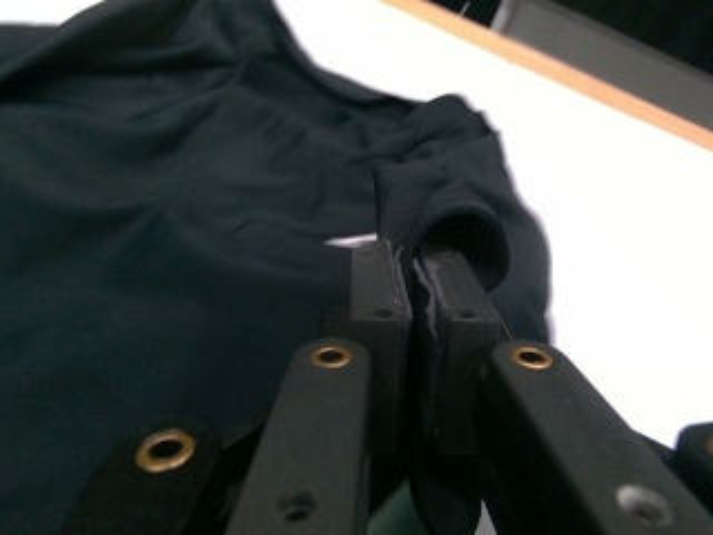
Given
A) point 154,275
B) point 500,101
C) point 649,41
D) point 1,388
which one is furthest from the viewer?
point 649,41

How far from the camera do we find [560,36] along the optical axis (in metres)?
1.431

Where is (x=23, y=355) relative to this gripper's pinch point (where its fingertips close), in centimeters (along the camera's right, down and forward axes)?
(-9.5, 1.6, 1.1)

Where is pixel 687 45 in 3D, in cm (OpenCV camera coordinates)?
(94.4, -63.3, 135.4)

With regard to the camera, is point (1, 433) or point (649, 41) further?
point (649, 41)

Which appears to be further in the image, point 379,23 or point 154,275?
point 379,23

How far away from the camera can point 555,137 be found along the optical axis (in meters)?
0.299

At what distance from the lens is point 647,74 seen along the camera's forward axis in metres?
1.394

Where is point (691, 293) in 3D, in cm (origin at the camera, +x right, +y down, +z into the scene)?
(16.2, 1.2, 23.0)

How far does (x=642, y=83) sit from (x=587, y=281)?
150.8cm

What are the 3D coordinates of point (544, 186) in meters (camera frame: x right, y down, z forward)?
(0.103, -0.045, 0.263)

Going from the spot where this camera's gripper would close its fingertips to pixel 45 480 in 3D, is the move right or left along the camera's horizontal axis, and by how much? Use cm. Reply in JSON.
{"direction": "left", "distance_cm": 7.9}

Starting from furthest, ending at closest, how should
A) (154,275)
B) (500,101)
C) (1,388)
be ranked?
(500,101)
(154,275)
(1,388)

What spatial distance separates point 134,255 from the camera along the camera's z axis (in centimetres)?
15.6

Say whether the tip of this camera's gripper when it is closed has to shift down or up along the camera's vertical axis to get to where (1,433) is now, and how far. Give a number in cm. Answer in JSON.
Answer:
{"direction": "down", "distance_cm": 3.6}

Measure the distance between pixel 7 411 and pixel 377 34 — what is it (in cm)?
30.9

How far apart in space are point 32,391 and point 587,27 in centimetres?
164.1

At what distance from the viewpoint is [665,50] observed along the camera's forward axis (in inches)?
54.53

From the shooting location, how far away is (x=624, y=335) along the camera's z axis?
0.667 feet

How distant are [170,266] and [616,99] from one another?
0.388 meters

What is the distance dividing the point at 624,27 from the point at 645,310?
1.541 meters

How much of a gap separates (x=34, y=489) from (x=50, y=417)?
0.015 m

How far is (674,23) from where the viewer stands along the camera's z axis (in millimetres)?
1345

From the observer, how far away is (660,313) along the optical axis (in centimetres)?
21.6

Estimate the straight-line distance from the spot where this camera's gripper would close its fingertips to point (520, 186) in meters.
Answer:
0.172

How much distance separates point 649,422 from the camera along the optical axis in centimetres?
17.7

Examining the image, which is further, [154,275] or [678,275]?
[678,275]
